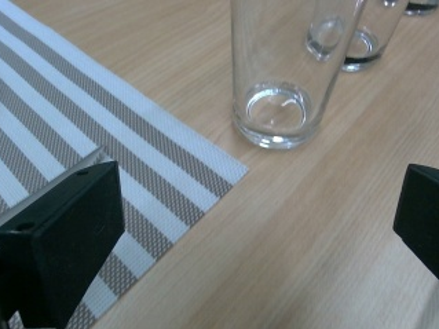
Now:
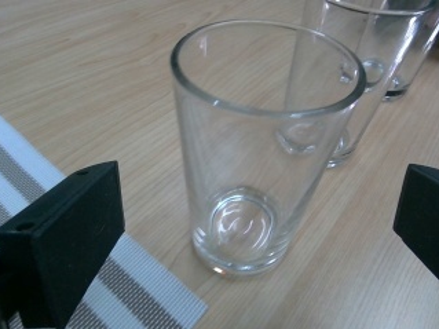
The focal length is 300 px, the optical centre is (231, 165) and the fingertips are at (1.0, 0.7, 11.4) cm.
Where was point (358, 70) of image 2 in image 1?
out of view
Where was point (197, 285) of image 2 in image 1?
[239, 155]
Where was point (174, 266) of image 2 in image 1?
[218, 141]
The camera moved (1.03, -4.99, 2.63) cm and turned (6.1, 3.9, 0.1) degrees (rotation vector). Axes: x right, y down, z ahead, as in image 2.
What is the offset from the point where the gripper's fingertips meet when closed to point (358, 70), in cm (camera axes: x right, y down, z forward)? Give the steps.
Same point in image 1: out of view, so can't triangulate
Depth ≈ 9.7 cm
Right of the camera = (x - centre x) × depth / focal length = (358 - 231) × 9.7 / 300 = 4.1 cm
Down from the camera = (y - centre y) × depth / focal length = (70 - 165) × 9.7 / 300 = -3.1 cm
Offset = (right, down, depth) - fingertips = (4.1, -3.1, 9.7) - (1.0, 0.7, 11.4) = (3.1, -3.8, -1.7) cm
If I closed now, would that point be between the fingertips? no
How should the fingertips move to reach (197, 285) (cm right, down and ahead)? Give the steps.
Same point in image 1: (239, 155)
Lens distortion: small
Corrected for the turn = (239, 155) rotated by (-6.1, -3.9, -0.1) degrees = (219, 187)
Shift in y = 187 - 285 = -98 px
Pixels from centre = 187 - 165 = 22 px
Depth = (focal length × move down - pixels from centre × move ahead) / shift = (300 × (-4.99) - 22 × 2.63) / (-98) = (-1497 - 57.86) / (-98) = -1554.86 / (-98) = 15.9 cm
Right of the camera = (x - centre x) × depth / focal length = (197 - 231) × 15.9 / 300 = -1.8 cm
Down from the camera = (y - centre y) × depth / focal length = (285 - 165) × 15.9 / 300 = 6.4 cm
Offset = (right, down, depth) - fingertips = (-1.8, 6.4, 15.9) - (1.0, 0.7, 11.4) = (-2.8, 5.7, 4.5) cm
If I closed now, would that point be between the fingertips? no
